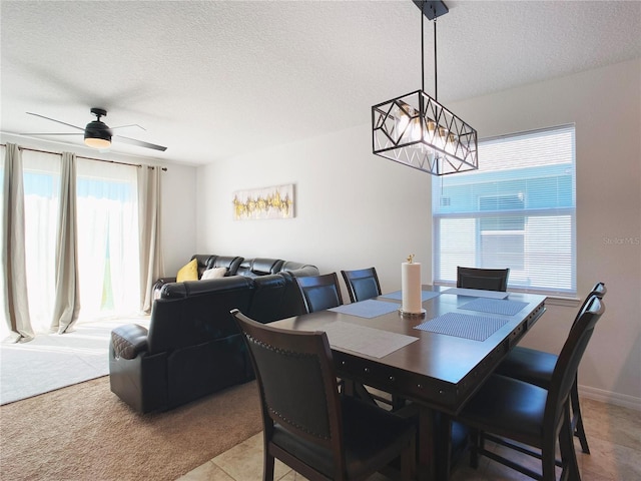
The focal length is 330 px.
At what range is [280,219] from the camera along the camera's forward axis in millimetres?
4762

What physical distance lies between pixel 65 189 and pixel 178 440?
400cm

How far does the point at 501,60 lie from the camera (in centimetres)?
240

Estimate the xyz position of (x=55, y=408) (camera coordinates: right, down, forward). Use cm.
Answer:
(-198, 125, 243)

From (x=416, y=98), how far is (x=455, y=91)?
13.4 inches

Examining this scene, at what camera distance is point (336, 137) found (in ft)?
13.3

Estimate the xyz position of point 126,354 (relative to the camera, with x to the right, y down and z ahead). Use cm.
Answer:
(-135, 79, 227)

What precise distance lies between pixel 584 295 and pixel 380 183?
6.81 feet

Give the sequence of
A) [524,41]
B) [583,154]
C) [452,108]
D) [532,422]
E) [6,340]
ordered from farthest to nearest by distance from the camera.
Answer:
[6,340] → [452,108] → [583,154] → [524,41] → [532,422]

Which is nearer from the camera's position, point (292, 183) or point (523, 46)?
point (523, 46)

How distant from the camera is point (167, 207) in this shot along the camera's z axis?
5.71 m

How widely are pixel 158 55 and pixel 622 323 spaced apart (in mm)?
3956

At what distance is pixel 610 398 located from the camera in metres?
2.47

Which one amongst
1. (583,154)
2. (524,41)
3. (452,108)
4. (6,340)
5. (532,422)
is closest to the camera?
(532,422)

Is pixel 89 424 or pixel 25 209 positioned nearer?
pixel 89 424

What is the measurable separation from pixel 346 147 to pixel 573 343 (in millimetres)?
3231

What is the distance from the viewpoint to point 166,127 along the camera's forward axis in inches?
154

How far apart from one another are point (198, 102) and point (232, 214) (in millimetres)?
2533

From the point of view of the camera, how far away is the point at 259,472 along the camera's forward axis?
176cm

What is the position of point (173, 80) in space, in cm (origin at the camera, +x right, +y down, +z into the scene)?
(-123, -134, 272)

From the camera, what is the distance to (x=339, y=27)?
6.61 ft

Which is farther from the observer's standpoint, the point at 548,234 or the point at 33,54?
the point at 548,234

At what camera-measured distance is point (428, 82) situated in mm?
2740
